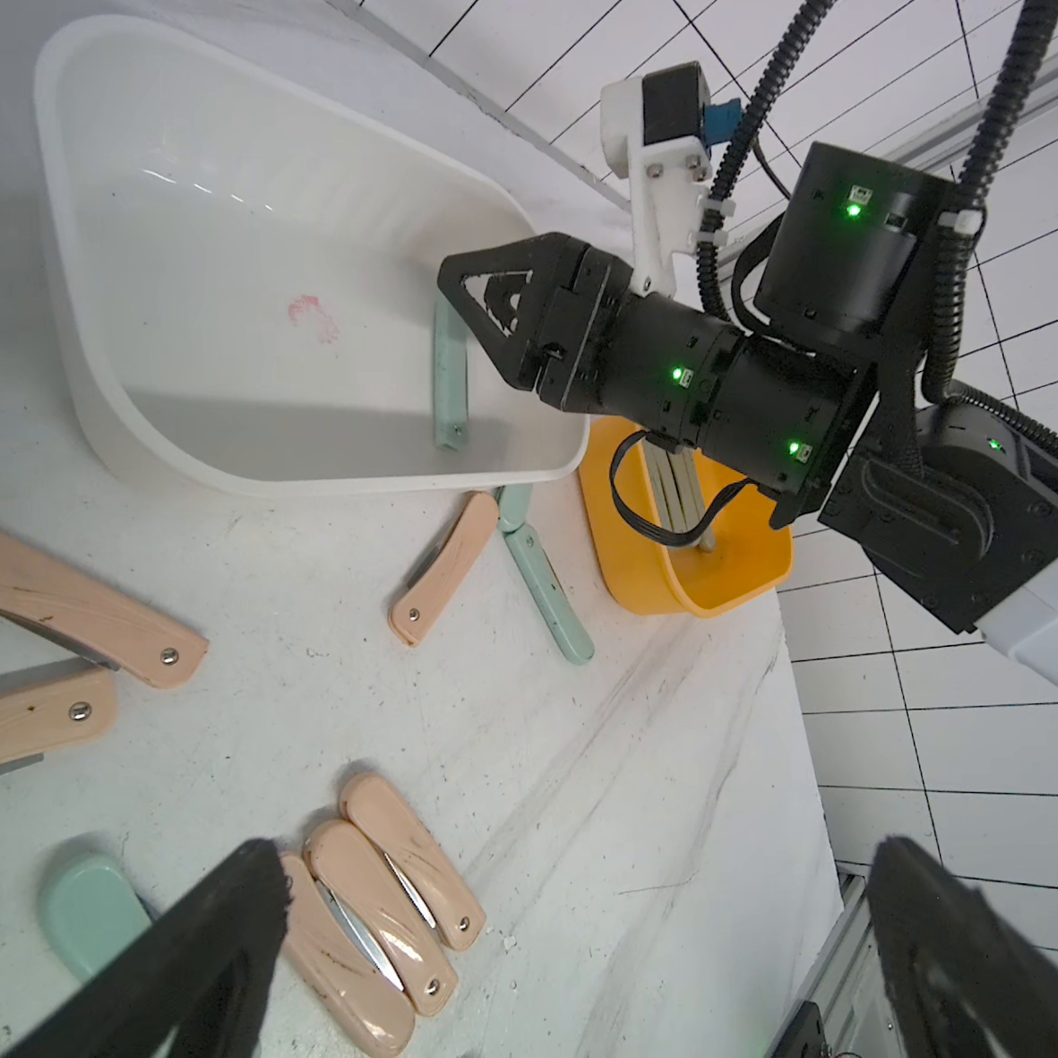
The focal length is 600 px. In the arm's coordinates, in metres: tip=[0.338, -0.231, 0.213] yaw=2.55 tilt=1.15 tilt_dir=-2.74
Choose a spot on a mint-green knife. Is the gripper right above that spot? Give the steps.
Mint-green knife: at (529, 555)
Spot straight below the gripper: (136, 829)
Gap right in the image ≈ 0.182 m
Gap up in the image ≈ 0.142 m
Image right, in the arm's axes = (cos(yaw), sin(yaw)) = (cos(2.55), sin(2.55)) = (-0.830, 0.558)
Image up, in the arm's axes = (-sin(yaw), cos(yaw)) = (-0.558, -0.830)
Move = gap right · image right + gap up · image up = 0.182 · (-0.830, 0.558) + 0.142 · (-0.558, -0.830) = (-0.230, -0.016) m
New position = tip + move = (0.338, -0.231) + (-0.230, -0.016) = (0.108, -0.247) m
Distance to move = √((-0.230)² + (-0.016)²) = 0.231 m
Lined up (within 0.02 m)? 0.231 ≥ 0.02, so no
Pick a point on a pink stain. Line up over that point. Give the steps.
Pink stain: at (303, 305)
Spot straight below the gripper: (136, 829)
Gap right in the image ≈ 0.016 m
Gap up in the image ≈ 0.219 m
Image right, in the arm's axes = (cos(yaw), sin(yaw)) = (cos(2.55), sin(2.55)) = (-0.830, 0.558)
Image up, in the arm's axes = (-sin(yaw), cos(yaw)) = (-0.558, -0.830)
Move = gap right · image right + gap up · image up = 0.016 · (-0.830, 0.558) + 0.219 · (-0.558, -0.830) = (-0.135, -0.173) m
New position = tip + move = (0.338, -0.231) + (-0.135, -0.173) = (0.203, -0.404) m
Distance to move = √((-0.135)² + (-0.173)²) = 0.219 m
Lined up to begin with (within 0.02 m)? 0.219 ≥ 0.02, so no
